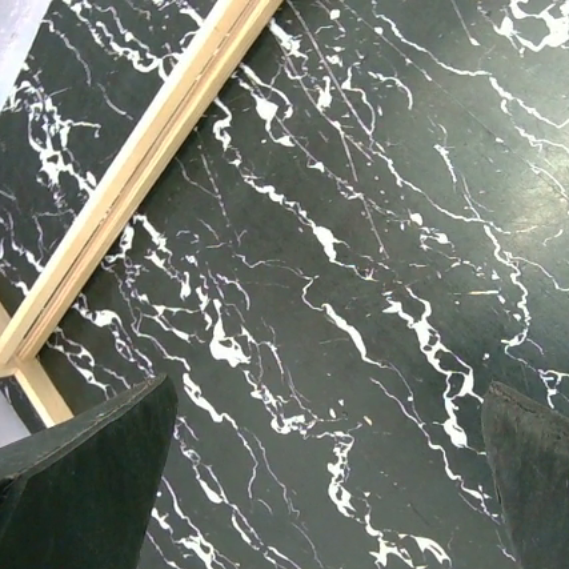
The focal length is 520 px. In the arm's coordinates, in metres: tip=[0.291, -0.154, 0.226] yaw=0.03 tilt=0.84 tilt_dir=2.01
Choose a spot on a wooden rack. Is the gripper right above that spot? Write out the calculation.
Wooden rack: pixel (232, 25)
Spot straight below the gripper: (463, 318)
Error right in the picture ≈ -0.158 m
Error up in the picture ≈ 0.199 m
Picture right, in the arm's axes = (cos(yaw), sin(yaw)) = (cos(0.03), sin(0.03)) = (1.000, 0.030)
Picture up, in the arm's axes = (-sin(yaw), cos(yaw)) = (-0.030, 1.000)
Move = error right × picture right + error up × picture up = -0.158 × (1.000, 0.030) + 0.199 × (-0.030, 1.000) = (-0.164, 0.194) m
New position = tip + move = (0.291, -0.154) + (-0.164, 0.194) = (0.127, 0.040) m
Distance to move = √((-0.164)² + 0.194²) = 0.254 m
Lined up (within 0.02 m)? 0.254 ≥ 0.02, so no
